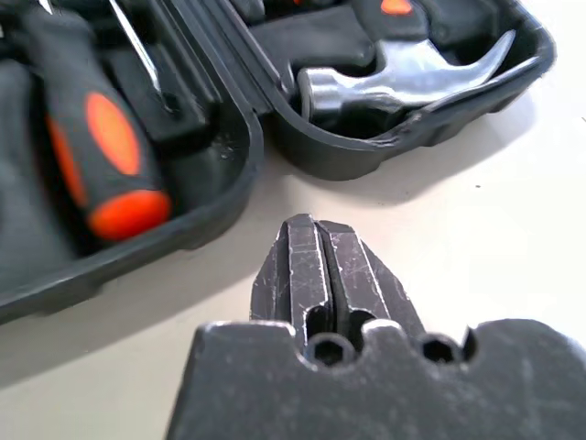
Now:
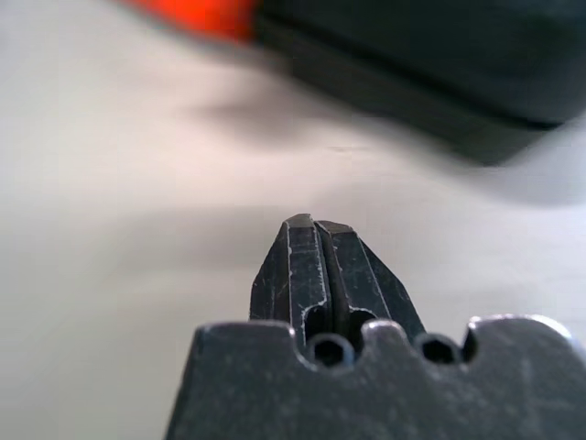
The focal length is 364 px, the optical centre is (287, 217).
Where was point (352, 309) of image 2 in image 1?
on the gripper
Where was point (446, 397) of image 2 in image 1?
on the gripper
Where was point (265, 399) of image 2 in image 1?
on the gripper
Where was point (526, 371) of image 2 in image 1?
on the gripper
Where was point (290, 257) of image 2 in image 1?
on the gripper
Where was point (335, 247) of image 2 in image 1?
on the gripper
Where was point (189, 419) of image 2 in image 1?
on the gripper
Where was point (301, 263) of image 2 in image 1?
on the gripper
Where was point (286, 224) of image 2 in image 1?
on the gripper
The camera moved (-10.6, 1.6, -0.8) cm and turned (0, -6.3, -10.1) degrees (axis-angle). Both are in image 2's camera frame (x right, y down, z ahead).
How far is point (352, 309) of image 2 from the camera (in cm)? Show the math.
Match in image 1: it moves with the camera, so can't triangulate
Estimated depth ≈ 6.2 cm
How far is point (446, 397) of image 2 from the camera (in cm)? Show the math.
Match in image 1: it moves with the camera, so can't triangulate
Estimated depth ≈ 4.5 cm
